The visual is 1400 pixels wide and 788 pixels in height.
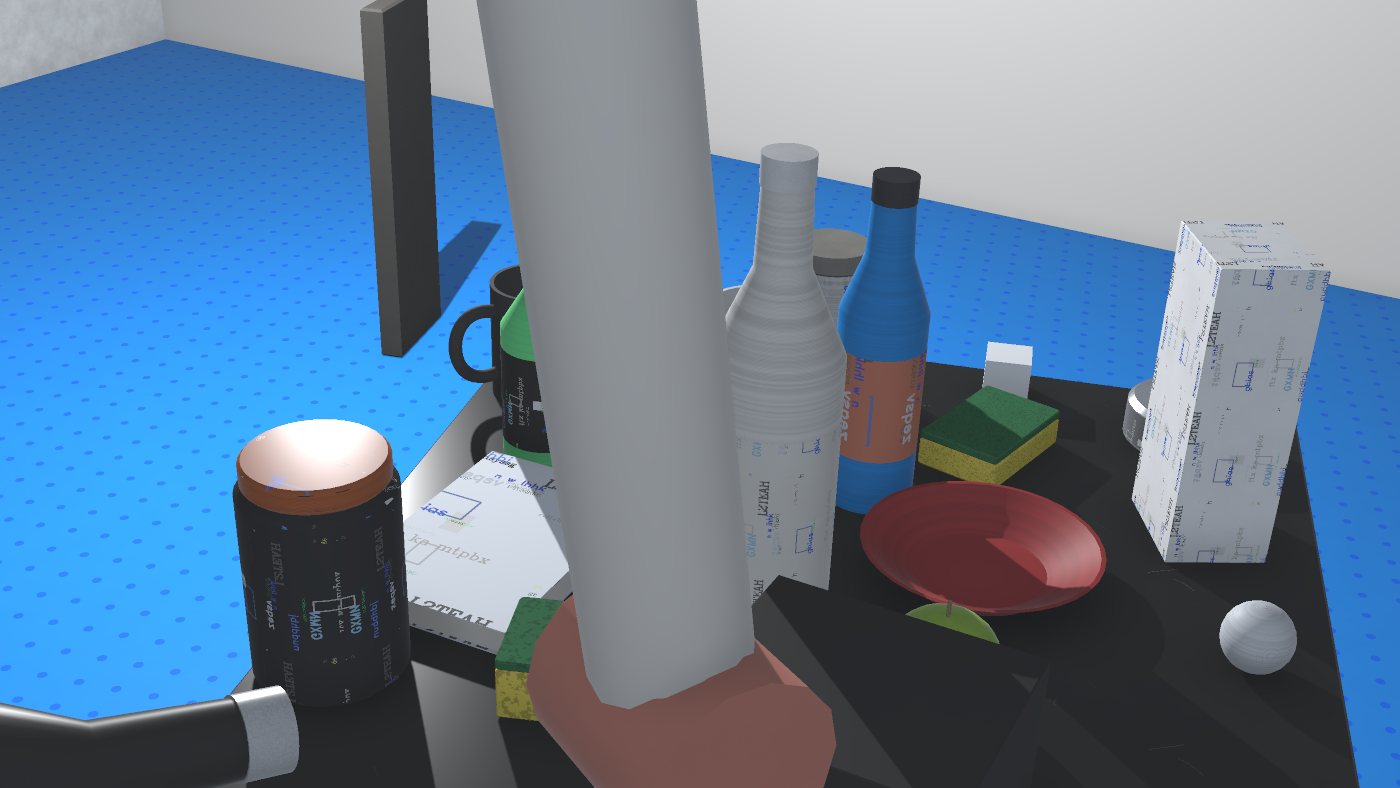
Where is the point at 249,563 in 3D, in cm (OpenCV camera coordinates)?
(-24.0, 9.0, 86.9)

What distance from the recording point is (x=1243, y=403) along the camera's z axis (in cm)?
101.0

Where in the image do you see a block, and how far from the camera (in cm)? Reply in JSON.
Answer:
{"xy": [1008, 368], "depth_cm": 124.3}

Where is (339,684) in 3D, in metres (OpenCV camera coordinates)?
(-0.197, 0.158, 0.891)

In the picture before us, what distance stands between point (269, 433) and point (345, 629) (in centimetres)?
11.5

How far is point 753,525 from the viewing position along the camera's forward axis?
902 millimetres

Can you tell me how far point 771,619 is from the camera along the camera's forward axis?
32.84 inches

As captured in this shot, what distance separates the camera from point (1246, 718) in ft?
3.021

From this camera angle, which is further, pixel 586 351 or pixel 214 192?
pixel 214 192

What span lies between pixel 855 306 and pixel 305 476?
14.82 inches

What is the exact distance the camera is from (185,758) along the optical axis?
0.528 metres

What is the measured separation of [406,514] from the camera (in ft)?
3.560

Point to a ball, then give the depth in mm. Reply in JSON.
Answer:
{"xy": [1258, 637], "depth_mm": 934}

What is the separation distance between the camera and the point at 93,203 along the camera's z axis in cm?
354.0

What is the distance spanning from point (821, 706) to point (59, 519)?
2030 mm

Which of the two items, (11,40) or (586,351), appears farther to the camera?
(11,40)

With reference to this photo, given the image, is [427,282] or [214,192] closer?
[427,282]

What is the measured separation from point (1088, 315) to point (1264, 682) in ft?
7.520

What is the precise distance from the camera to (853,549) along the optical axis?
106.4 cm
